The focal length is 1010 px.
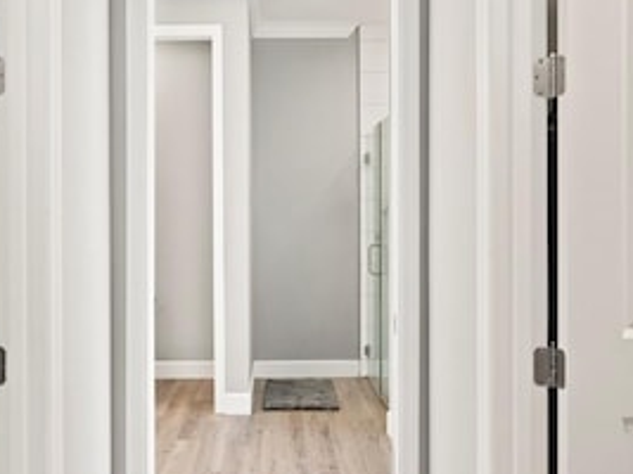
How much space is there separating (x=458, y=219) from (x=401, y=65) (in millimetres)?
671

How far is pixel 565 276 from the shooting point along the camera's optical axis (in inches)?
80.3

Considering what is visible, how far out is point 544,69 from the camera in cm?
206

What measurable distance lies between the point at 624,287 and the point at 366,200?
5.54 meters

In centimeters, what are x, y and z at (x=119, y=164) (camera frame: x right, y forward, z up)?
(-58, 298, 21)

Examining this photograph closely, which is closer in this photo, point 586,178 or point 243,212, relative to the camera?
point 586,178

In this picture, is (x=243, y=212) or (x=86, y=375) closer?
(x=86, y=375)

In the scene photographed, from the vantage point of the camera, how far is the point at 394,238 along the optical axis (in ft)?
10.1

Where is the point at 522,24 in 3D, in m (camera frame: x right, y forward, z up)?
(0.41, 2.05, 0.43)

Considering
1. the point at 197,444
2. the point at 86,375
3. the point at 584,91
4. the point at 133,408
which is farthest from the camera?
the point at 197,444

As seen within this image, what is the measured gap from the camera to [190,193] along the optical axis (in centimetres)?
746

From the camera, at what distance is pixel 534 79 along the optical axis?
2058 mm

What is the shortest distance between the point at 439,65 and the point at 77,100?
3.31ft

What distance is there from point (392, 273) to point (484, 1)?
1.21 m

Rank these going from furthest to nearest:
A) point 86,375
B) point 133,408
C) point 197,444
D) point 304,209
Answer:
1. point 304,209
2. point 197,444
3. point 133,408
4. point 86,375

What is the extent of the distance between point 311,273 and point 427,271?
15.7ft

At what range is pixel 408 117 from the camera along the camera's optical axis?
118 inches

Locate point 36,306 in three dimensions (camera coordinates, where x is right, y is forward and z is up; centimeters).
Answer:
(-57, 206, -14)

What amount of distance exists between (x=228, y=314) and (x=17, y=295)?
177 inches

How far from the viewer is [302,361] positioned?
781 cm

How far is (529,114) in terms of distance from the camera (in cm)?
205

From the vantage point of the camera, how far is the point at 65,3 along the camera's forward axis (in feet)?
7.35
